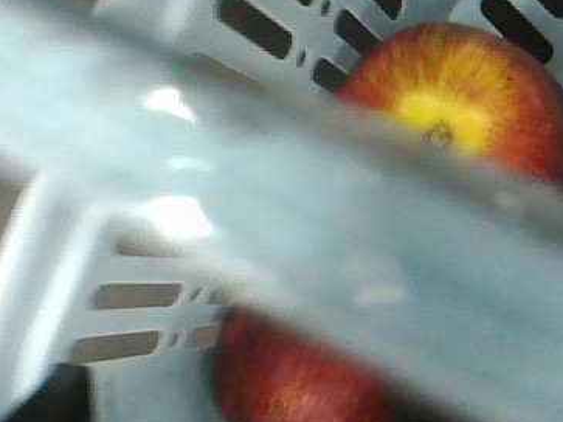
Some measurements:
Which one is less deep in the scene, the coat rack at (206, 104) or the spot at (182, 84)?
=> Not in view
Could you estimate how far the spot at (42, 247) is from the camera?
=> 18.8 cm
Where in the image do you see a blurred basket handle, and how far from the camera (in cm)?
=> (371, 258), 6.1 cm
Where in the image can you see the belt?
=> Not in view
